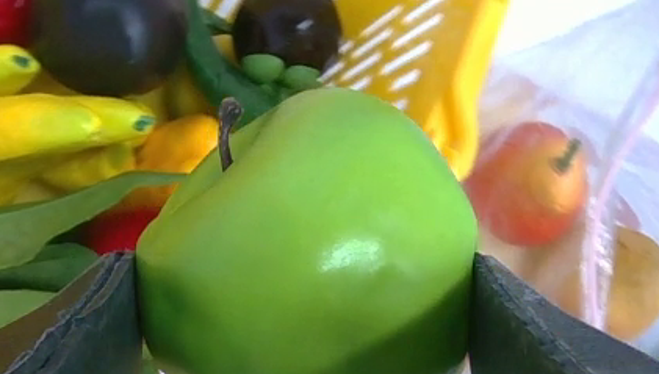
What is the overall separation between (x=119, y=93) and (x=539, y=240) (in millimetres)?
210

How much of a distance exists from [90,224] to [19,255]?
0.135ft

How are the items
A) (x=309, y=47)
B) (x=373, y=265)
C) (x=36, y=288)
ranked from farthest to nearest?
(x=309, y=47) → (x=36, y=288) → (x=373, y=265)

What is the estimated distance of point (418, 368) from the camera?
128mm

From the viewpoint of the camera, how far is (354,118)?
13.6cm

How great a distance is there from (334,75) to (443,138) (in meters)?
0.153

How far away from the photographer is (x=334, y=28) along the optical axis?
0.382 meters

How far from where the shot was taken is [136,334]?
0.411 feet

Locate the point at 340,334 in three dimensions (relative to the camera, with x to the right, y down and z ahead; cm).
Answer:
(0.2, 2.6, 12.0)

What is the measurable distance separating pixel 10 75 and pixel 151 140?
93mm

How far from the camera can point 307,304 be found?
0.118 m

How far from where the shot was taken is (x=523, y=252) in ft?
1.042

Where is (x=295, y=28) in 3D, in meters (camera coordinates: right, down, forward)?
(-0.020, -0.086, 0.371)

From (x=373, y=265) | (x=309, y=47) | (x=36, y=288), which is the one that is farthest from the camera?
(x=309, y=47)

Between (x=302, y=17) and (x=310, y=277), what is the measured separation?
10.92 inches

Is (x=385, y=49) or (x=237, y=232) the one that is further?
(x=385, y=49)

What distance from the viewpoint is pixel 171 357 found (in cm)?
12.8

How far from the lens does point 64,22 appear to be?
0.301 meters

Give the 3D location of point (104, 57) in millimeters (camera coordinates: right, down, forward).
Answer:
(-104, -59, 308)

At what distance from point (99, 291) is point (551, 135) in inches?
9.52

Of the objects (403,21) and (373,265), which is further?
(403,21)

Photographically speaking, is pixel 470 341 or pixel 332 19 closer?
pixel 470 341

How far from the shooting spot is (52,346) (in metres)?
0.090
